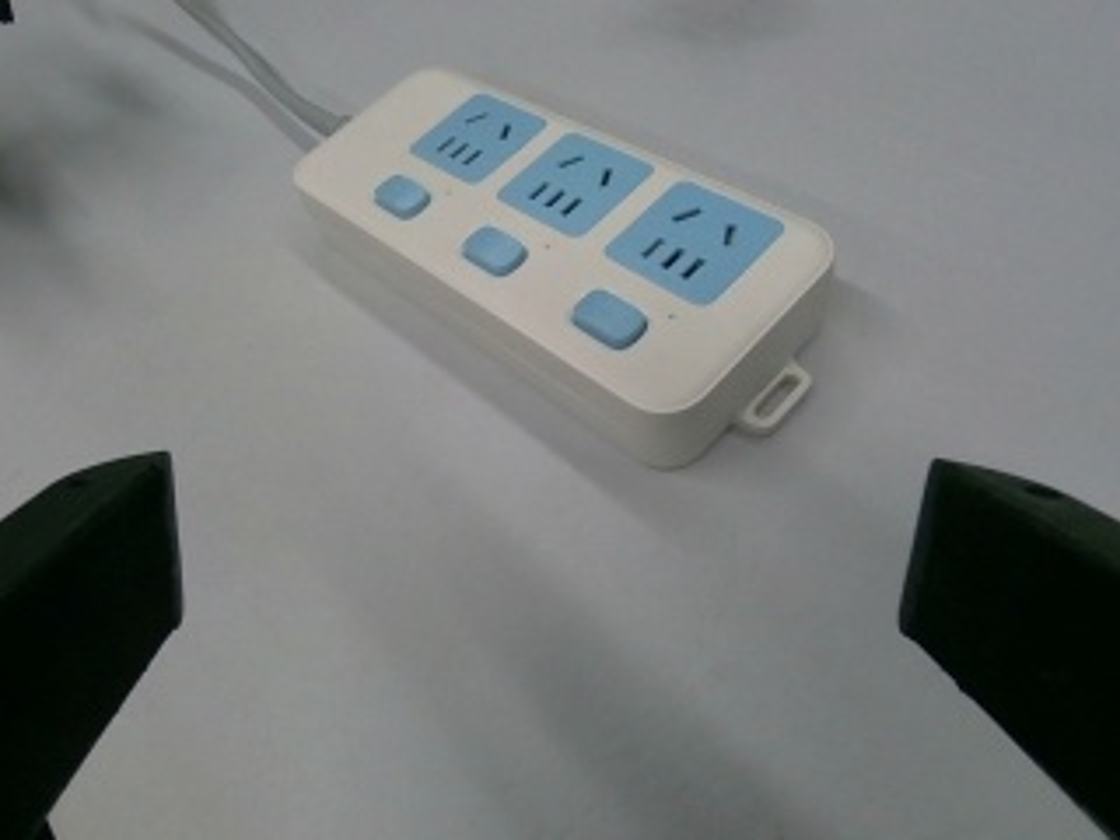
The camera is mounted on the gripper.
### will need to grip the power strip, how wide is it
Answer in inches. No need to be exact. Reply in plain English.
Around 3 in across.

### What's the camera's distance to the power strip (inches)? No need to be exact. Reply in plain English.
The power strip sits about 8 in away.

